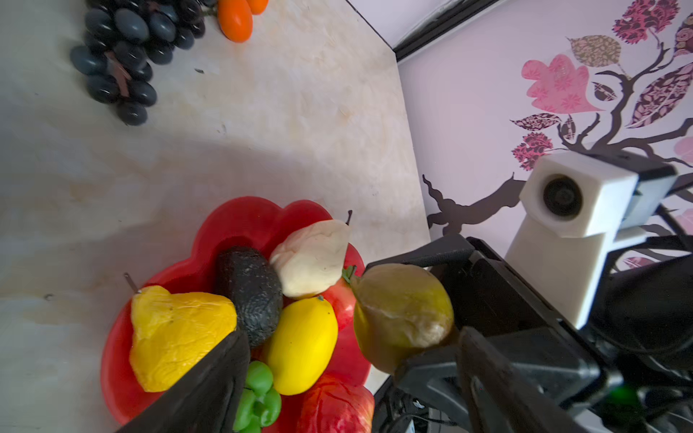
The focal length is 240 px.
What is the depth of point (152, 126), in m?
0.204
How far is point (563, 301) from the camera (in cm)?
13.3
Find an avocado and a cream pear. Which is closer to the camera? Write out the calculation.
Avocado: at (249, 289), depth ~ 19.2 cm
Cream pear: at (311, 259), depth ~ 23.0 cm
Comparison: 19.2 < 23.0
Answer: avocado
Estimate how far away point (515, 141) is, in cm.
61.1
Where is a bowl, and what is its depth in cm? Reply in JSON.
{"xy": [239, 217], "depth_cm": 20.9}
